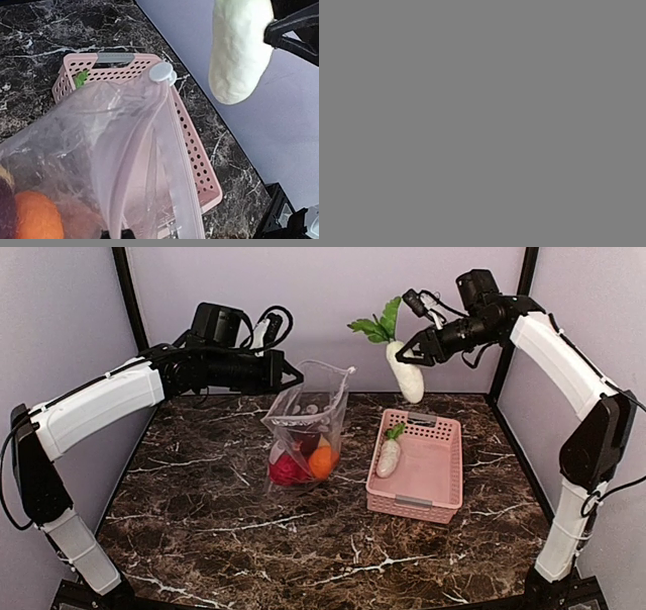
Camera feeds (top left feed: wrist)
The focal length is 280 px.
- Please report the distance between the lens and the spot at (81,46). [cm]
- Its depth is about 53.7 centimetres.
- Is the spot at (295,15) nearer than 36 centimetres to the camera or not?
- Yep
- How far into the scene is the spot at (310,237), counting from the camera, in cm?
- 49.5 centimetres or so.
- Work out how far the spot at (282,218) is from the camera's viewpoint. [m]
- 0.720 metres from the camera.
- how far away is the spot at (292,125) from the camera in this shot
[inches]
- 27.4 inches or so.
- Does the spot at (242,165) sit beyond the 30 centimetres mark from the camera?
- Yep
